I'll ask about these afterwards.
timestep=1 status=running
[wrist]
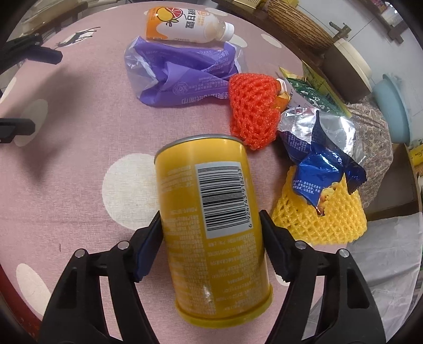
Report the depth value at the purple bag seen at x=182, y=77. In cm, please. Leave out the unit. 13.2
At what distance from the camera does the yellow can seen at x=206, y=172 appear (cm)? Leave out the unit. 8.4
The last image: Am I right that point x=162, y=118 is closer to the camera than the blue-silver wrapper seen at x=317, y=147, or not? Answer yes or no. no
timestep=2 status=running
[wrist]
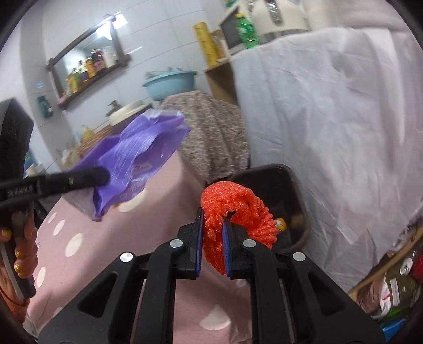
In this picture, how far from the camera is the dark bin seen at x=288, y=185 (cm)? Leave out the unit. 44.9
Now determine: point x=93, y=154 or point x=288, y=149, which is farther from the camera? point x=288, y=149
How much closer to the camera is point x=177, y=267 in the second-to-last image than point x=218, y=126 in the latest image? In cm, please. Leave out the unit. 81.6
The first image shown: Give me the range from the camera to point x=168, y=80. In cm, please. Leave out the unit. 12.7
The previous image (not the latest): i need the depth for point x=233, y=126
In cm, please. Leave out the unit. 16.8
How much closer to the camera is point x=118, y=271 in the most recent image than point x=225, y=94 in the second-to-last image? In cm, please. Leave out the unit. 12.0
